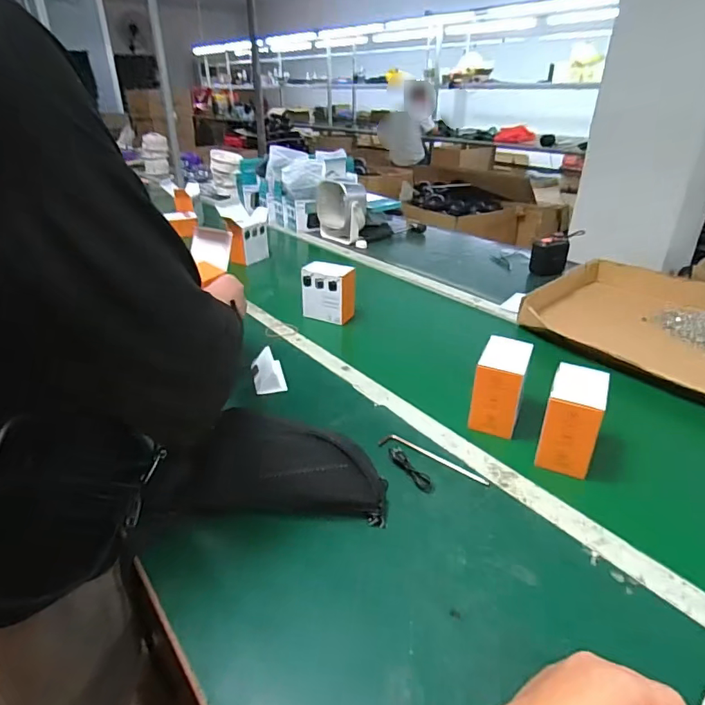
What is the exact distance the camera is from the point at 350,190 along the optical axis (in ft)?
4.88

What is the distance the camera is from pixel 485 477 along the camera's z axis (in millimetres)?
624

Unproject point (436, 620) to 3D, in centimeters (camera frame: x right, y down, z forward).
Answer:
(8.1, 25.7, 46.1)

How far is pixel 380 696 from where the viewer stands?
40.2 cm

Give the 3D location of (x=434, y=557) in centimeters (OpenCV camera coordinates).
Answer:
(8.9, 22.1, 51.9)

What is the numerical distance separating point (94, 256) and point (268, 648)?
392mm

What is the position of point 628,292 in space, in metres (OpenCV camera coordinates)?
(0.632, -0.138, 1.101)

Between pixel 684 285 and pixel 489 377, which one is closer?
pixel 489 377

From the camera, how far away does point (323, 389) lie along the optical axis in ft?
2.66

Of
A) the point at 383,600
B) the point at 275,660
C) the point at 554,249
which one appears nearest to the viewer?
the point at 275,660

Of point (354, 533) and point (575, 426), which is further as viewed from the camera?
point (575, 426)

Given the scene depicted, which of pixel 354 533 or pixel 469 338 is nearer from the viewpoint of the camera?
pixel 354 533

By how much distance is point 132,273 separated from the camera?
48.3cm

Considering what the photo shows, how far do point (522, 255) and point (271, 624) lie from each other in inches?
50.99

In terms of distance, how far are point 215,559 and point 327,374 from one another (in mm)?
391

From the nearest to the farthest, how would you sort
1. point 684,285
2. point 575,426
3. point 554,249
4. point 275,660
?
point 275,660
point 575,426
point 684,285
point 554,249

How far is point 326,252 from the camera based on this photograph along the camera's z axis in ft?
5.03

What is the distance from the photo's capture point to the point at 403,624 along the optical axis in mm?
459

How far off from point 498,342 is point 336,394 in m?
0.27

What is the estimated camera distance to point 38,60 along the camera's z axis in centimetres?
35.5

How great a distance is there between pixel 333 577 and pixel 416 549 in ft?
0.31

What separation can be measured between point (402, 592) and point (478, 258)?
112.1 centimetres

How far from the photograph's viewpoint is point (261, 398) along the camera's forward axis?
30.81 inches
